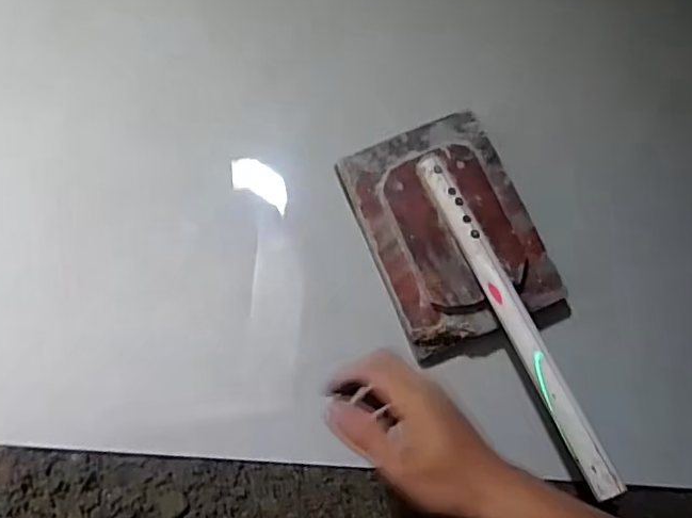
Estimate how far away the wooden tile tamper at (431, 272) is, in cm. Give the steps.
Edge pixels: (433, 119), (601, 502)
Real size ~ 40.3 cm
Size in pixels = sqrt((601 - 433)**2 + (502 - 119)**2) = 418 px
Focal length ~ 610 px
Distance = focal length * real size / size in pixels = 610 * 40.3 / 418 = 58.8 cm
